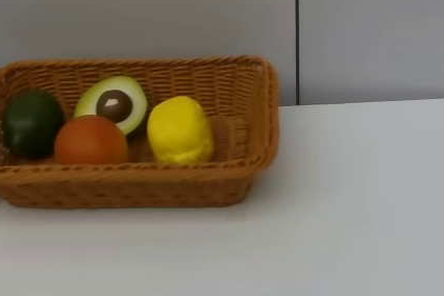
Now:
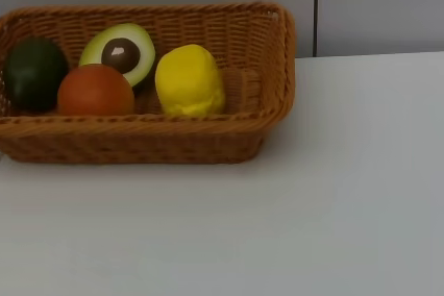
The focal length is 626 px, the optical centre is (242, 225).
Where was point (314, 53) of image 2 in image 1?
[297, 101]
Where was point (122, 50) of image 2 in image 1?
[115, 101]
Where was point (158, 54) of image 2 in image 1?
[150, 104]
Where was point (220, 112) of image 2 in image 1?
[209, 159]
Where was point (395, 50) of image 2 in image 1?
[374, 98]
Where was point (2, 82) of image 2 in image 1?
[1, 132]
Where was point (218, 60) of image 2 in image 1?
[207, 109]
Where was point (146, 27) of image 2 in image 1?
[138, 79]
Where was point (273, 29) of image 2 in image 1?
[258, 81]
